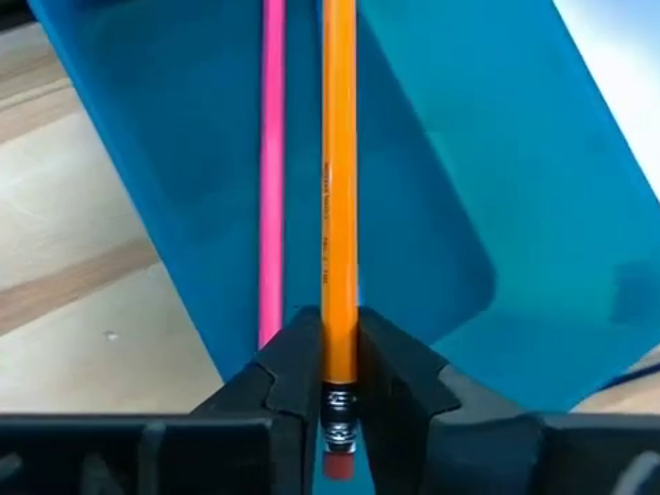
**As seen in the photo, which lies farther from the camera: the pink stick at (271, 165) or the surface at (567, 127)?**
The pink stick at (271, 165).

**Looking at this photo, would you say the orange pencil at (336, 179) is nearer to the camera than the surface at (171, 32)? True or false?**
True.

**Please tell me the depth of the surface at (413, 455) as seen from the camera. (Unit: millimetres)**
Approximately 63 millimetres.

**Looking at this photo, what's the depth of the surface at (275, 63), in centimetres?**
Approximately 17.1 centimetres.

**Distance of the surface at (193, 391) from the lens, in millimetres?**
Approximately 152 millimetres.

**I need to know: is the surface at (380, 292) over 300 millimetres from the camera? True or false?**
False.

